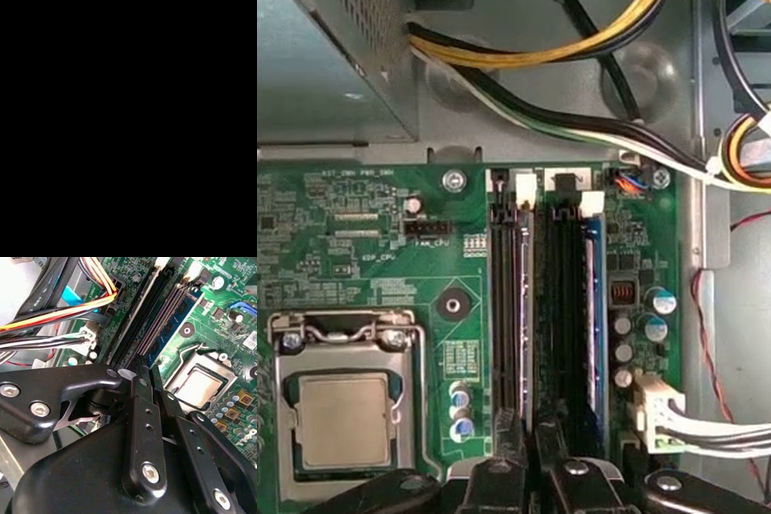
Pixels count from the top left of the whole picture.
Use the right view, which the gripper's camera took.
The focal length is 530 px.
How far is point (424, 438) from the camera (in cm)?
18.3
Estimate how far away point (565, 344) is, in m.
0.176
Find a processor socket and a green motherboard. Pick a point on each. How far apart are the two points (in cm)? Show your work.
Processor socket: pixel (342, 413), depth ≈ 17.9 cm
Green motherboard: pixel (271, 231), depth ≈ 18.2 cm
Difference in the image plane ≈ 6.7 cm
Depth difference = 18.2 - 17.9 = 0.3 cm
Distance = √(difference in the image plane² + depth difference²) = √(6.7² + 0.3²) = 6.7 cm
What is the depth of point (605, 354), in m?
0.154
